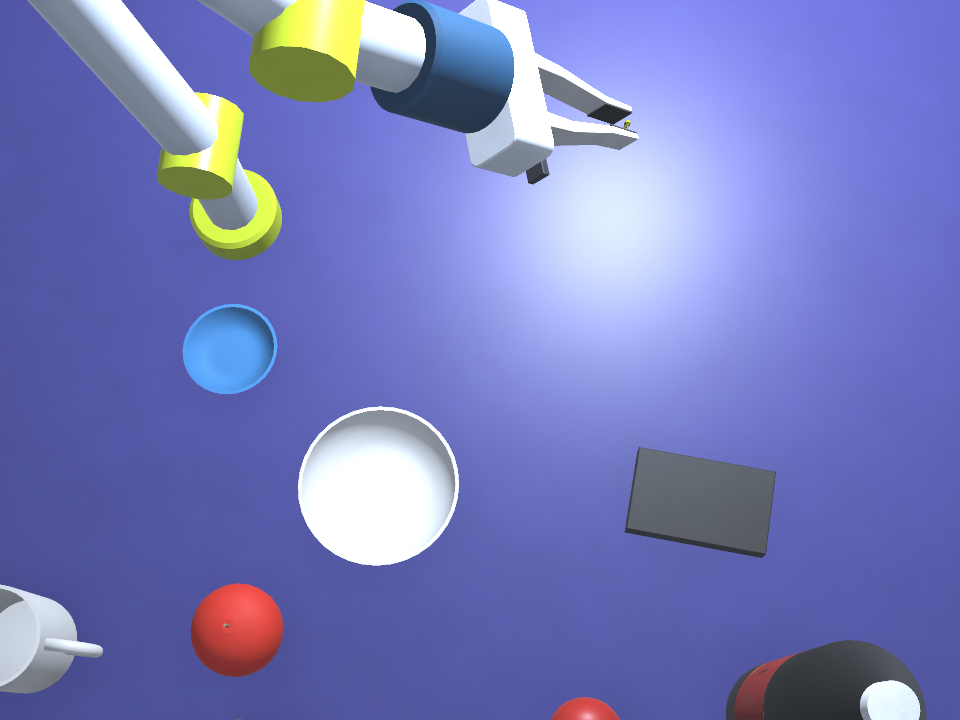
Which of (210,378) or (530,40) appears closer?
(530,40)

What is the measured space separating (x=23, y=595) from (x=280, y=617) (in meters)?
0.202

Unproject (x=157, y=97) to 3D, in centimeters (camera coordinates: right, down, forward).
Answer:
(-23.6, -19.2, 88.2)

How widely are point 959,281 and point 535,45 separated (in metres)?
0.458

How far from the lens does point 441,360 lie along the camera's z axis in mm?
1089

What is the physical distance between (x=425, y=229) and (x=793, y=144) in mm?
359

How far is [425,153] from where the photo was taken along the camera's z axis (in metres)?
1.152

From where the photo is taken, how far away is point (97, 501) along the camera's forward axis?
1.058 metres

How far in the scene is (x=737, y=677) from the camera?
39.35 inches

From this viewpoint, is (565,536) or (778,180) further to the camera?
(778,180)

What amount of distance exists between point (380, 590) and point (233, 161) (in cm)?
38.0

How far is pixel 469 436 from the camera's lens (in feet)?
3.502

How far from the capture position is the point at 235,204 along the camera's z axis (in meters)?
1.054

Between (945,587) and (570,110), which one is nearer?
(945,587)

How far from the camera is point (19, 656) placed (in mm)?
1016

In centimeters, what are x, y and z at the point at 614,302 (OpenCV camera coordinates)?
(12.3, -5.3, 110.2)

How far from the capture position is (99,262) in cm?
112.7
